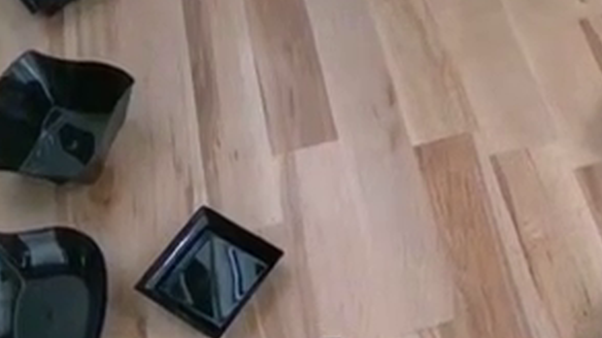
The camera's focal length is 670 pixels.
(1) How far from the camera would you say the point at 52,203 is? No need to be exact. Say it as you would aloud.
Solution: forty-six centimetres
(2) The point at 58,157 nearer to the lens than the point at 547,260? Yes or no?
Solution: no
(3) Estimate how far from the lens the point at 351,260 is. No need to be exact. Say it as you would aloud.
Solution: thirty-nine centimetres
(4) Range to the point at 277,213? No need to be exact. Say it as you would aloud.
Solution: forty-two centimetres
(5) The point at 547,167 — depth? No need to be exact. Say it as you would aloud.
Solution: forty centimetres
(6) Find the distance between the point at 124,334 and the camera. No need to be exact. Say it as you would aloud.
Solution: forty centimetres
